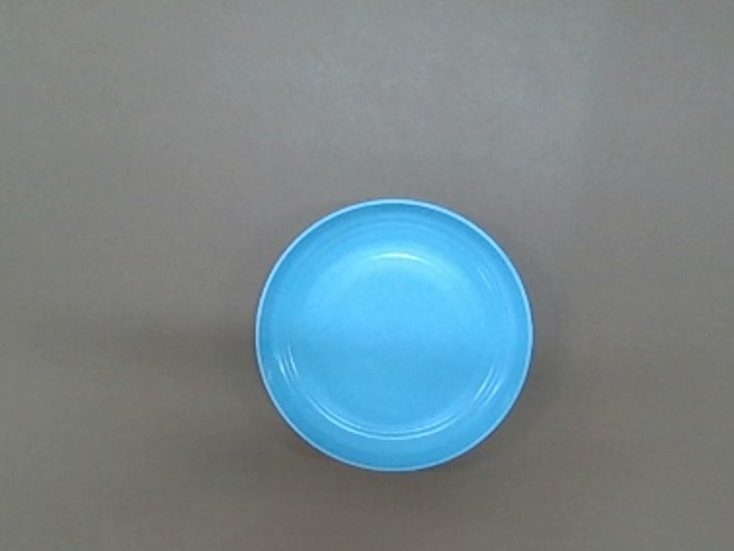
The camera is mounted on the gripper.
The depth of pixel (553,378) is 56.5 centimeters.
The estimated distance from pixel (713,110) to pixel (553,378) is 22.0 centimeters.
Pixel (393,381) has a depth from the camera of 56.3 centimeters.
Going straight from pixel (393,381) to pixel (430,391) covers 2.9 centimeters.
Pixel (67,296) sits 56.5 centimeters from the camera.
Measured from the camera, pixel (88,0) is 54.2 centimeters away.
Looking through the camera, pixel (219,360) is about 56.8 centimeters away.
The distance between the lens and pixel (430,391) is 56.3 centimeters.
